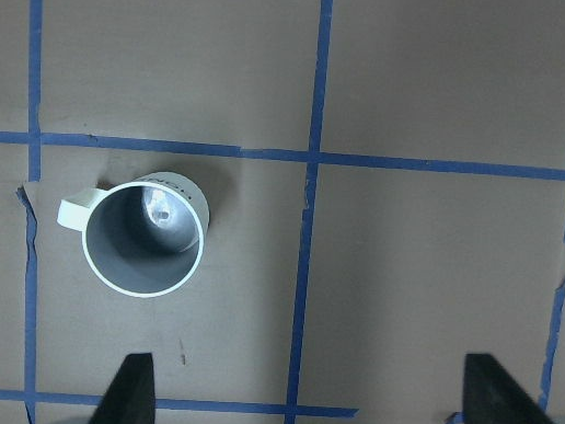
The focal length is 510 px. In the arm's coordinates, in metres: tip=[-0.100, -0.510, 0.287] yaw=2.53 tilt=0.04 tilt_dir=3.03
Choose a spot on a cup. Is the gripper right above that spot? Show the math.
Cup: at (142, 228)
Where the gripper would land: (271, 218)
Error right in the picture: about -0.113 m
Error up in the picture: about -0.006 m
Picture right, in the arm's axes = (cos(yaw), sin(yaw)) = (cos(2.53), sin(2.53)) = (-0.819, 0.574)
Picture up, in the arm's axes = (-sin(yaw), cos(yaw)) = (-0.574, -0.819)
Move = error right * picture right + error up * picture up = -0.113 * (-0.819, 0.574) + (-0.006) * (-0.574, -0.819) = (0.096, -0.060) m
Target = tip + move = (-0.100, -0.510) + (0.096, -0.060) = (-0.004, -0.570) m
Distance to move = sqrt(0.096^2 + (-0.060)^2) = 0.113 m
Lined up (within 0.02 m)? 0.113 >= 0.02, so no
